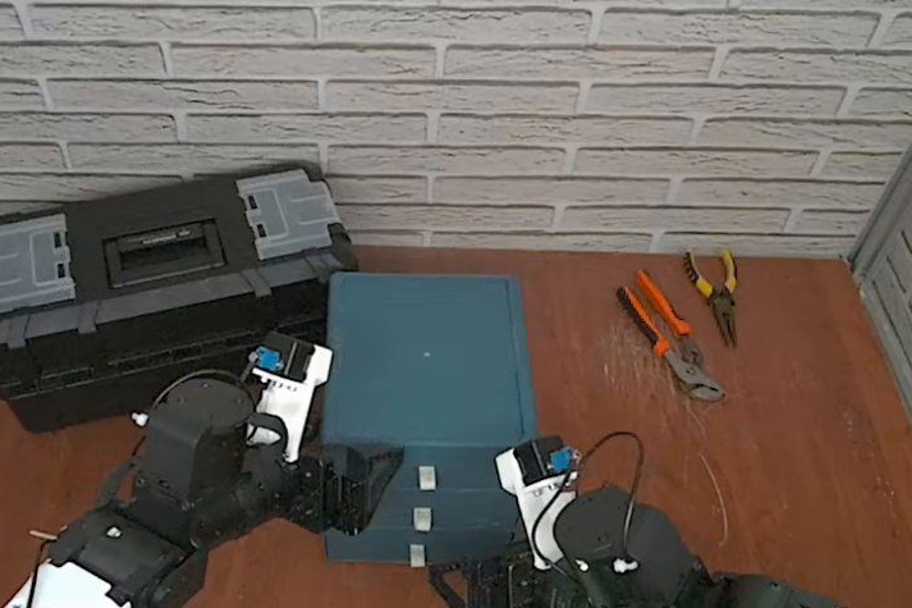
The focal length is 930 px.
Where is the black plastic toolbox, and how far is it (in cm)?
(106, 311), 94.2 cm
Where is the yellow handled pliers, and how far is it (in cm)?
(720, 296), 118.6 cm
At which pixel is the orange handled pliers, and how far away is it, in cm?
(673, 337), 114.9 cm
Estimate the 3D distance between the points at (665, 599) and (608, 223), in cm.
75.9
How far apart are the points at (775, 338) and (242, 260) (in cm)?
66.6
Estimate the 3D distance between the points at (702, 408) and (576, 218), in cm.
30.5
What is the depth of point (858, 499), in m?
1.009
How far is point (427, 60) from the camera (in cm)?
105.3
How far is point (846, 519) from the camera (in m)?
0.993
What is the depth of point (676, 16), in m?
1.007
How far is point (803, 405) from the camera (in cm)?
110.1
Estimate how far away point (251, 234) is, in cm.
100.8
